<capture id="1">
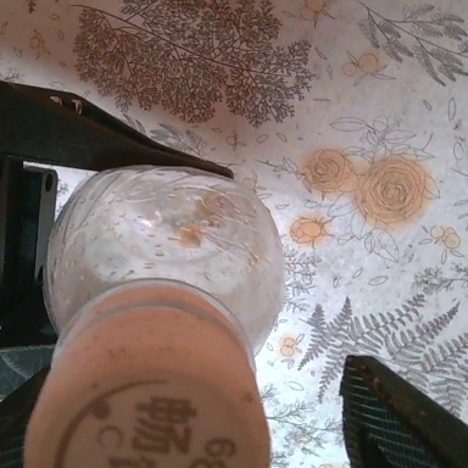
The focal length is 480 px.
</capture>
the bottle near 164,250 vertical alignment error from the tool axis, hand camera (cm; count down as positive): -0.7
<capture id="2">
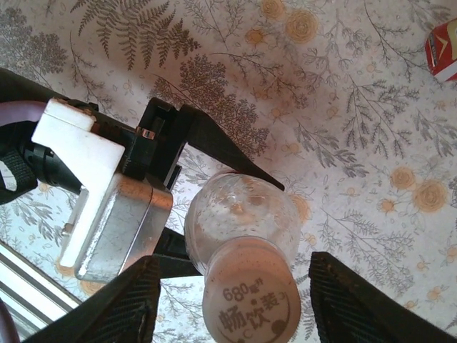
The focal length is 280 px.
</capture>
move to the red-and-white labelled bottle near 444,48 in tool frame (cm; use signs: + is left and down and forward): (-22.8, -5.8, +25.4)
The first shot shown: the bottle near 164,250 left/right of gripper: left
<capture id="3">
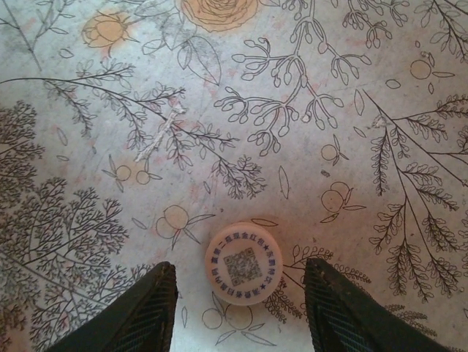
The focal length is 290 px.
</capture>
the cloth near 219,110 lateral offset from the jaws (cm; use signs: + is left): +0.9
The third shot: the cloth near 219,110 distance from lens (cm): 12.5
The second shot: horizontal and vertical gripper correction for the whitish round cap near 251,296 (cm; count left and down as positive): (-0.6, +1.0)
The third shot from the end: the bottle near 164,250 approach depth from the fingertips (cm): 4.0
